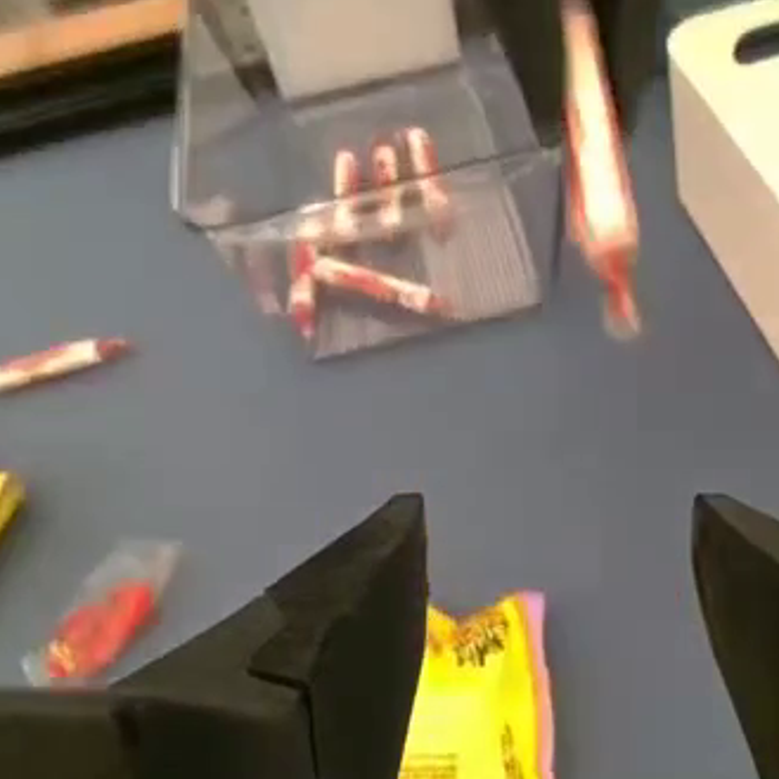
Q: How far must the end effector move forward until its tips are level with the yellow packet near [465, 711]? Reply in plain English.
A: The gripper's remaining advance to be level with the yellow packet near [465, 711] is 103 millimetres.
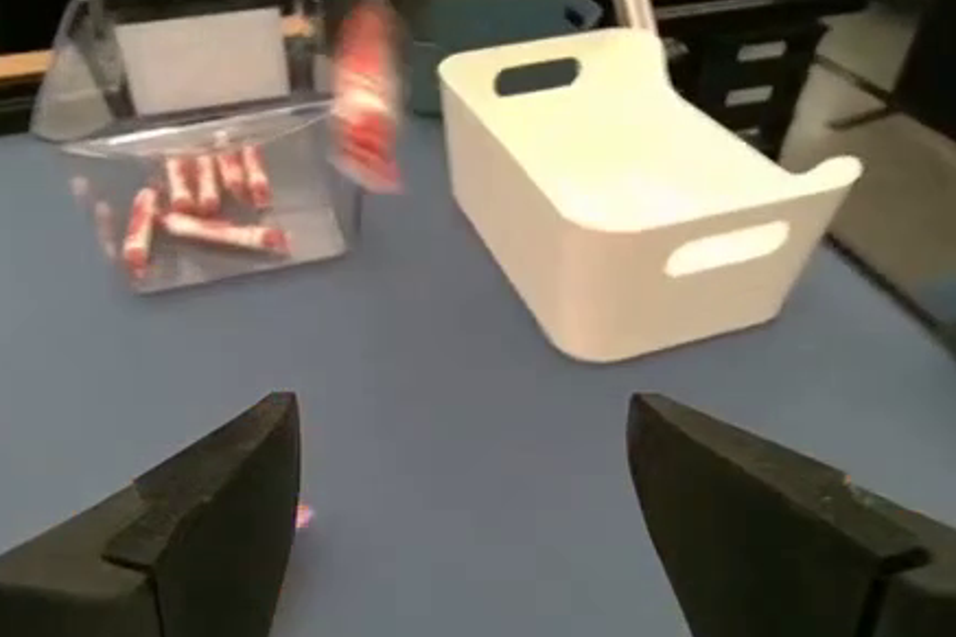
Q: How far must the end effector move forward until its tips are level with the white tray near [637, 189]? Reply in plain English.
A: The gripper's remaining advance to be level with the white tray near [637, 189] is 334 millimetres.
